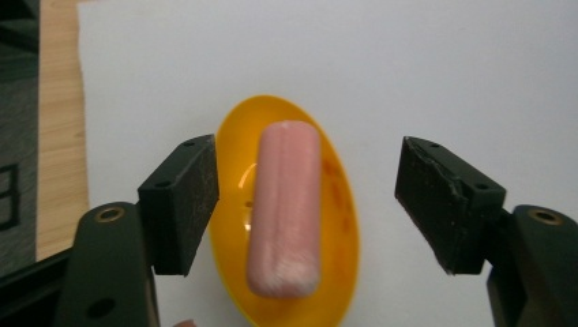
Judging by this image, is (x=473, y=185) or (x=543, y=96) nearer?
(x=473, y=185)

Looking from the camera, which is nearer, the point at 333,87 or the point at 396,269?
the point at 396,269

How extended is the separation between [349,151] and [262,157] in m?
0.11

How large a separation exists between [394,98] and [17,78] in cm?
127.9

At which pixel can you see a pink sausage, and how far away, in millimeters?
[285, 207], 113 millimeters

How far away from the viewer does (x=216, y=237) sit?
0.14m

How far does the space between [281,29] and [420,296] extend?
0.806ft

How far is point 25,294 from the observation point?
0.06m

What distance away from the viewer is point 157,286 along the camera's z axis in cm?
17.2

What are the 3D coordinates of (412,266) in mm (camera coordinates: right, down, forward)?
(79, 66, 190)

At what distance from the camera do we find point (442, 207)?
84mm

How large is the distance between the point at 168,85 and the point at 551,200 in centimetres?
30.9

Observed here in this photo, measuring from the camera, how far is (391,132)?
0.771ft

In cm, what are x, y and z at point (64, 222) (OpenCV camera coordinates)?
(-15.4, 4.0, 20.1)

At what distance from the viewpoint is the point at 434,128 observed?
9.47 inches

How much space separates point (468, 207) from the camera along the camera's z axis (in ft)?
0.24

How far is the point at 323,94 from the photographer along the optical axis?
9.70 inches

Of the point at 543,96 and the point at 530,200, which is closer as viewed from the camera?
the point at 530,200

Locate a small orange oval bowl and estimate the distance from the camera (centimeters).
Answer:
[337,205], 15.8 centimeters
